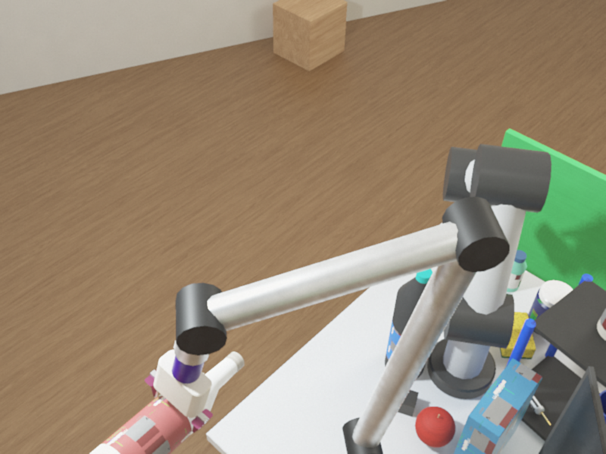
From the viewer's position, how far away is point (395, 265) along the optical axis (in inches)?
31.75

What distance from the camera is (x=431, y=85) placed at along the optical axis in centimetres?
332.2

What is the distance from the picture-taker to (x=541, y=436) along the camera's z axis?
1366mm

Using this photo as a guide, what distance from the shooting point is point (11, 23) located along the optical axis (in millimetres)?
3018

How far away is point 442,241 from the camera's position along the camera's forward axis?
0.800 meters

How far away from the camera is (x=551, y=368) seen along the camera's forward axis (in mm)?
1471

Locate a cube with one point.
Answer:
[409, 403]

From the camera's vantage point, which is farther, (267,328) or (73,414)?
(267,328)

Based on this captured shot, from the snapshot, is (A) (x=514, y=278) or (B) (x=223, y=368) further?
(A) (x=514, y=278)

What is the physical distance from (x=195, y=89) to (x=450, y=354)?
2.243m

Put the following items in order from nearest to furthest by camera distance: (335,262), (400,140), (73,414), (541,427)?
(335,262), (541,427), (73,414), (400,140)

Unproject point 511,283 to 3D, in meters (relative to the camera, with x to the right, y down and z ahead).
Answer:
(0.497, 0.134, 1.608)

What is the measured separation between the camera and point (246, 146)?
297.1 centimetres

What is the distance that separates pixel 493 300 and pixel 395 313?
0.624ft

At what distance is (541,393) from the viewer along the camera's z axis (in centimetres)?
142.7

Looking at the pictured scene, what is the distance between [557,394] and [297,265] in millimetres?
1222

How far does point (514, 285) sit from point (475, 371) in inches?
11.85

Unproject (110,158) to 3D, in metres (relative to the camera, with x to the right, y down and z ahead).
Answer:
(-0.825, -0.294, 2.900)

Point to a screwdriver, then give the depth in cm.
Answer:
(538,407), 138.4 cm
